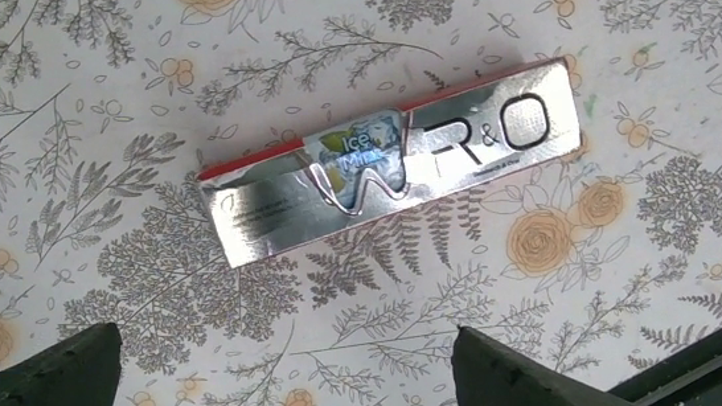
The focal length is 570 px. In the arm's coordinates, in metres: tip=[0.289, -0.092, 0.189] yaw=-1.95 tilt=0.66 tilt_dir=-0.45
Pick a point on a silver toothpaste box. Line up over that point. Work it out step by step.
Silver toothpaste box: at (425, 148)
Spot straight below the gripper: (268, 242)
Error right in the picture ≈ 0.075 m
Error up in the picture ≈ 0.046 m
Picture right, in the arm's axes = (cos(yaw), sin(yaw)) = (cos(-1.95), sin(-1.95)) = (-0.370, -0.929)
Picture up, in the arm's axes = (-sin(yaw), cos(yaw)) = (0.929, -0.370)
Move = error right × picture right + error up × picture up = 0.075 × (-0.370, -0.929) + 0.046 × (0.929, -0.370) = (0.015, -0.087) m
Goal = tip + move = (0.289, -0.092) + (0.015, -0.087) = (0.304, -0.179) m
Length of the move = √(0.015² + (-0.087)²) = 0.088 m
Already lined up (within 0.02 m)? 0.088 ≥ 0.02, so no
